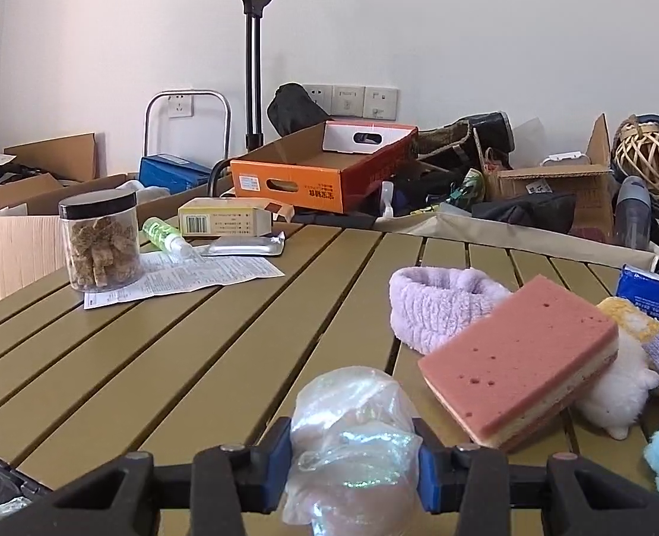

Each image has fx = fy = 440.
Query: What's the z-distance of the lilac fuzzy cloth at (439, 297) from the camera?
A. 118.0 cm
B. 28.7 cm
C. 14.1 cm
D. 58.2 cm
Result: B
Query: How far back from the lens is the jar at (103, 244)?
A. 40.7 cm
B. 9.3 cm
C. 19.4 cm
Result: A
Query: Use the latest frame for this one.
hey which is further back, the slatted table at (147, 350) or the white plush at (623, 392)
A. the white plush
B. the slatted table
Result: B
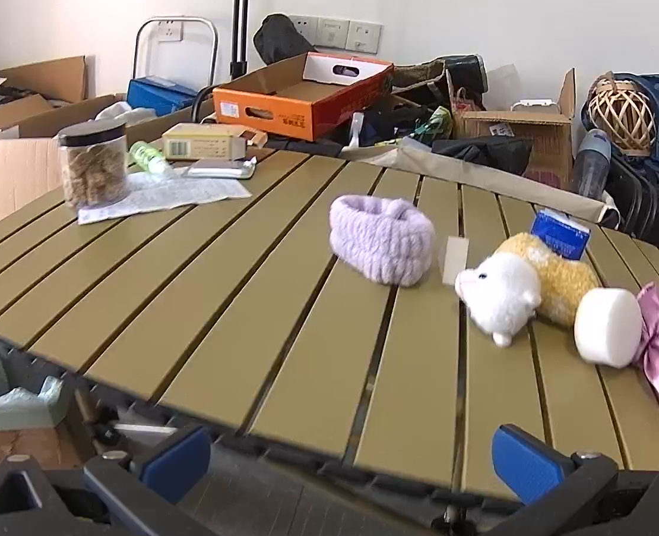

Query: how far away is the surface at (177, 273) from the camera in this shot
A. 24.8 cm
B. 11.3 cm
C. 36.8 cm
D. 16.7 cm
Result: C
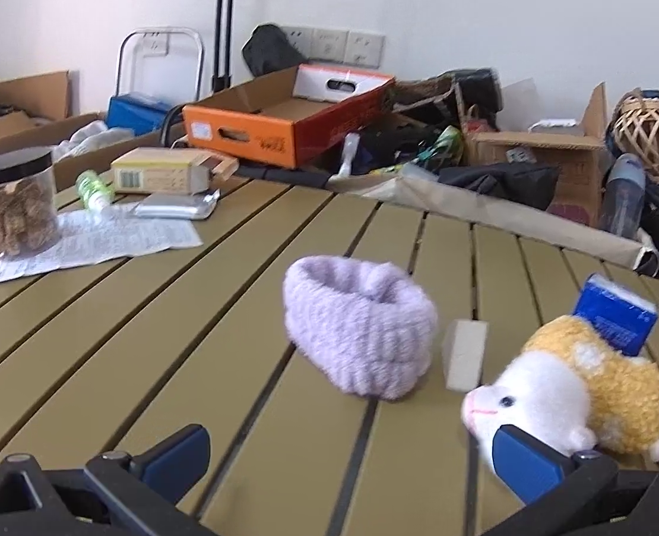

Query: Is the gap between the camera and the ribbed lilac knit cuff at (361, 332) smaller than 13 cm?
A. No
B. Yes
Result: A
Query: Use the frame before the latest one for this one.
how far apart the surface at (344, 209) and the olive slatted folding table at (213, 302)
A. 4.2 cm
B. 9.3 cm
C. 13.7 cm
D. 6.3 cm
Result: C
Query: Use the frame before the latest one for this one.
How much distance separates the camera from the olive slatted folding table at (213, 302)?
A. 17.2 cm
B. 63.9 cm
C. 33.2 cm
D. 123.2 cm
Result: C
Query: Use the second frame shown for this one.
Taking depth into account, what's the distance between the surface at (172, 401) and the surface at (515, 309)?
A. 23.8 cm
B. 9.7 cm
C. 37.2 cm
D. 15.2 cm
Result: A
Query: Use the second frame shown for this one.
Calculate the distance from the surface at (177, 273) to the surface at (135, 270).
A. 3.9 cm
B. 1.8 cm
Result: A
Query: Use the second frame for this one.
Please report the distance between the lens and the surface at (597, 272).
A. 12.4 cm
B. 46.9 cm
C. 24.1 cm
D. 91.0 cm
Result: B
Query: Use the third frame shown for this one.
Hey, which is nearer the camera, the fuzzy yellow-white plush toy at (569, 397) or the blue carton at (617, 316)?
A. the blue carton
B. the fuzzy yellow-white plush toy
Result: B
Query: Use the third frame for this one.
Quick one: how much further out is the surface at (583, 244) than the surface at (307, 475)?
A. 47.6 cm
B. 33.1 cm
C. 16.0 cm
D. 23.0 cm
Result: B
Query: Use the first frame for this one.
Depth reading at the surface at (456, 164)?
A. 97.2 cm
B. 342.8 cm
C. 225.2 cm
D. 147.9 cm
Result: A
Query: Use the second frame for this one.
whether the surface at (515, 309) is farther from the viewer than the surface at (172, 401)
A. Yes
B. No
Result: A
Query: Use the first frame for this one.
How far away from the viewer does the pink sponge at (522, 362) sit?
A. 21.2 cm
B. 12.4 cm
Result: A
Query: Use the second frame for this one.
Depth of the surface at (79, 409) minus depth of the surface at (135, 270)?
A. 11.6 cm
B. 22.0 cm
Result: A
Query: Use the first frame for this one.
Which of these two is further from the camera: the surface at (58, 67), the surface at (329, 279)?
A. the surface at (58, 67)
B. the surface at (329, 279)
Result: A
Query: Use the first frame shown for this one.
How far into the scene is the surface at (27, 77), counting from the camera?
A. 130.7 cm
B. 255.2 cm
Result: A
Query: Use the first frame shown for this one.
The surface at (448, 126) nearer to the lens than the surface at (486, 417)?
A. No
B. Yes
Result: A
